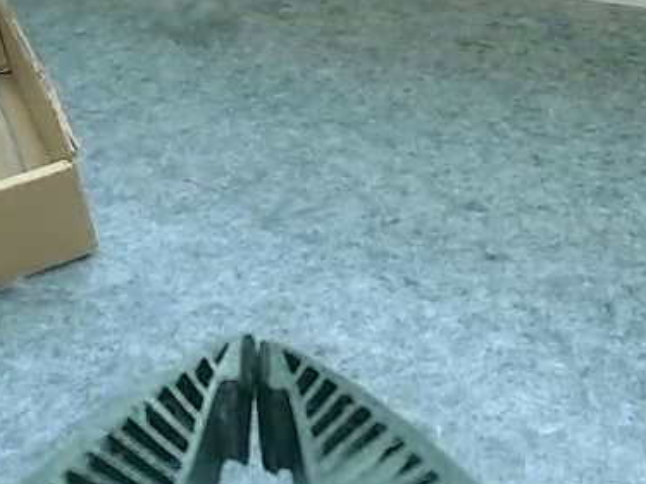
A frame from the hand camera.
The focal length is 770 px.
range to point (565,393): 23.2 cm
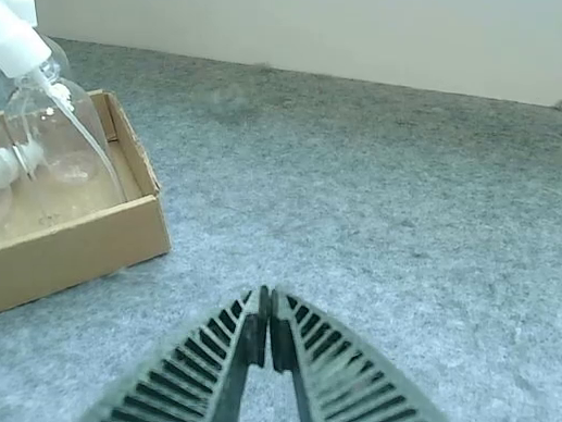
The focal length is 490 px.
range to the box located at (52,259): 25.0 cm
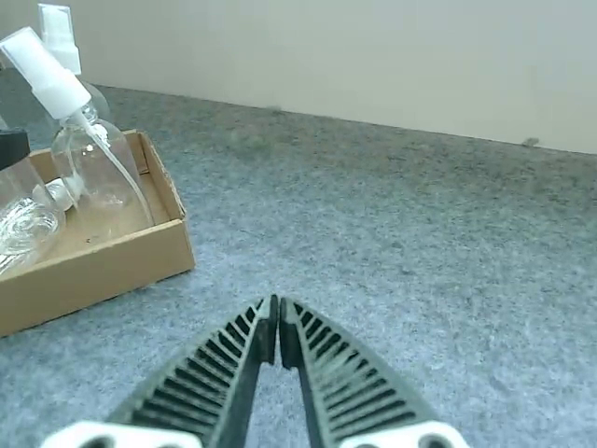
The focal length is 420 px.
range to the pale wall located at (373,56): 40.8 cm
